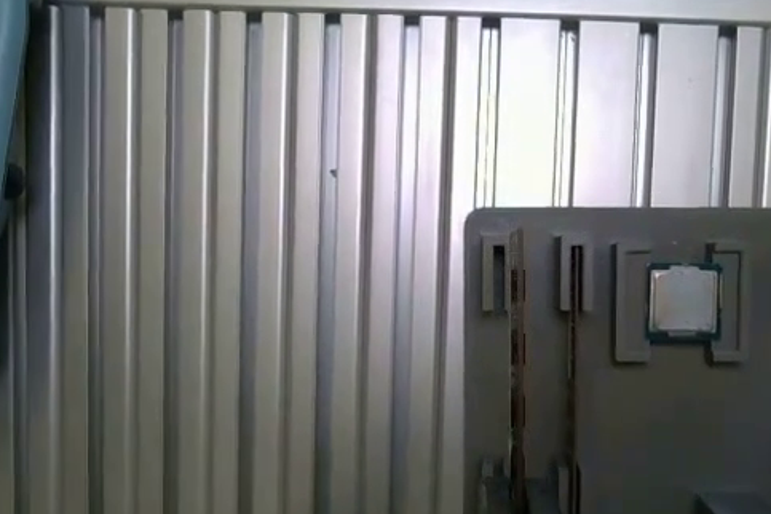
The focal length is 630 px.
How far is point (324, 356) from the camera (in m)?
0.321
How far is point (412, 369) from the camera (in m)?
0.321
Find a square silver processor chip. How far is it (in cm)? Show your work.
Position in the image: (684, 291)
Opposite edges: (683, 265), (683, 337)
Apparent size = 337 − 265 = 72 px
Physical size ≈ 3.4 cm
Depth = focal length × physical size / apparent size = 630 × 3.4 / 72 = 29.8 cm
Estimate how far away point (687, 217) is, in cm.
30.8
